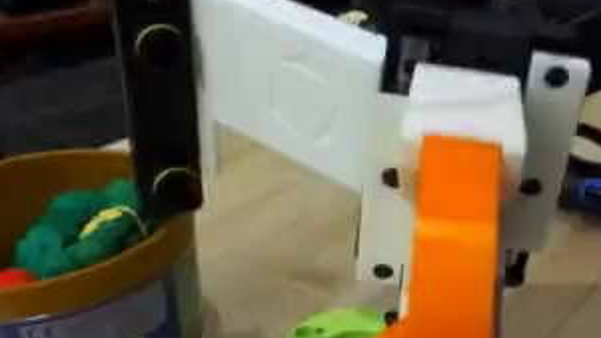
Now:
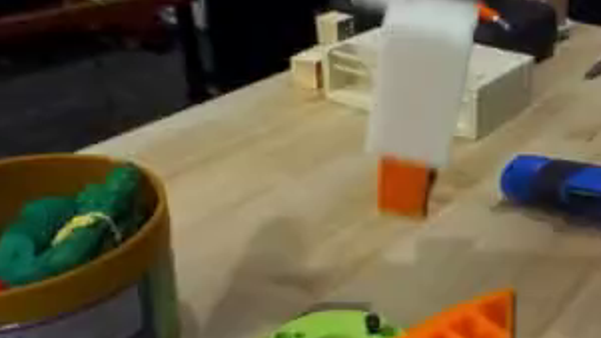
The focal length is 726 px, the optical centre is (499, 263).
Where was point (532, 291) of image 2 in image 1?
[548, 289]
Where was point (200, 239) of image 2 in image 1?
[222, 234]
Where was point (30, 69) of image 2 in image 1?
[56, 66]
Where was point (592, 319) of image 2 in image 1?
out of view
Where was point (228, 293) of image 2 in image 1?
[249, 287]
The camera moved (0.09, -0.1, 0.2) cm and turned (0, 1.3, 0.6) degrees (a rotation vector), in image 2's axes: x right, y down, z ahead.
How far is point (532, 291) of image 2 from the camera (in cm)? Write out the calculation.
In image 1: (548, 289)
Lens distortion: small
With the camera's turn undone = (548, 289) rotated by (0, -1.3, -0.6) degrees = (532, 289)
Shift in y = 289 - 291 = -2 px, too small to triangulate
Depth ≈ 48.5 cm
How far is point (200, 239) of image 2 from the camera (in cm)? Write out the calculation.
In image 1: (222, 234)
Lens distortion: small
With the camera's turn undone = (222, 234) rotated by (0, -1.3, -0.6) degrees = (203, 237)
Shift in x = 203 - 200 = 3 px, too small to triangulate
Depth ≈ 51.9 cm
